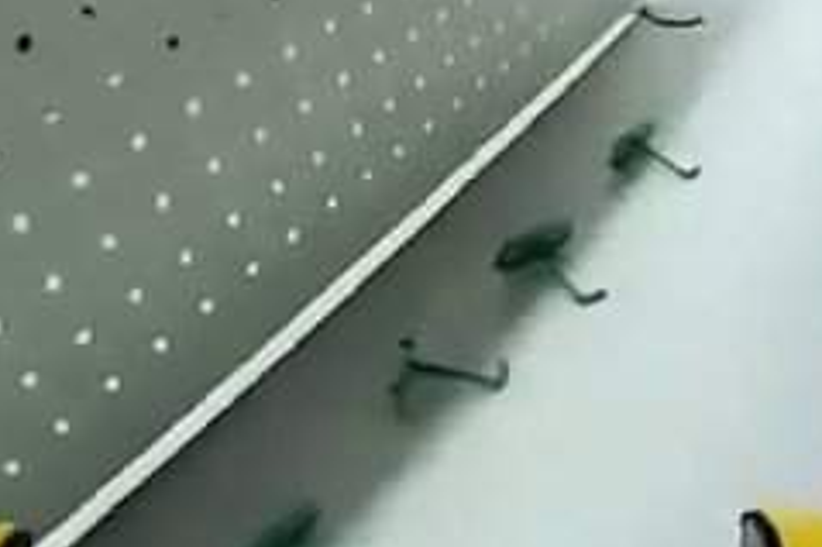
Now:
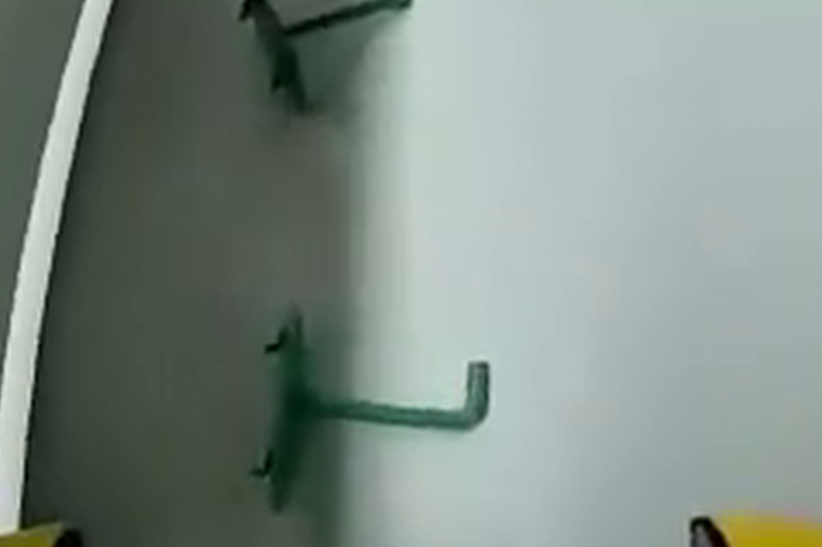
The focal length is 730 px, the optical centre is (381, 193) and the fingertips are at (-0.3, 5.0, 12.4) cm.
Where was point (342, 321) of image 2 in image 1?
[338, 530]
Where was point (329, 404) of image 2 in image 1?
out of view
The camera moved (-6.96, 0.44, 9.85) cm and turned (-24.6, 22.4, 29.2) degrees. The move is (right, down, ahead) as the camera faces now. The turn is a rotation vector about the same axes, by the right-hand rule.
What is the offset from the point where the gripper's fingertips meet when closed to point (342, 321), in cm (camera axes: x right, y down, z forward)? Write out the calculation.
Same point in image 1: (338, 530)
Lens distortion: too large to triangulate
Estimated depth ≈ 16.3 cm
Right of the camera = (x − centre x) × depth / focal length = (342 − 381) × 16.3 / 730 = -0.9 cm
Down from the camera = (y − centre y) × depth / focal length = (321 − 193) × 16.3 / 730 = 2.9 cm
Offset = (right, down, depth) − fingertips = (-0.9, 2.9, 16.3) − (-0.3, 5.0, 12.4) = (-0.6, -2.1, 3.9) cm
Between the fingers? no
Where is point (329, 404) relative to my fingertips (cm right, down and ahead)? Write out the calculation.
Same point in image 1: out of view, so can't triangulate
Estimated depth ≈ 15.6 cm
Right of the camera = (x − centre x) × depth / focal length = (329 − 381) × 15.6 / 730 = -1.1 cm
Down from the camera = (y − centre y) × depth / focal length = (404 − 193) × 15.6 / 730 = 4.5 cm
Offset = (right, down, depth) − fingertips = (-1.1, 4.5, 15.6) − (-0.3, 5.0, 12.4) = (-0.8, -0.5, 3.2) cm
Between the fingers? no
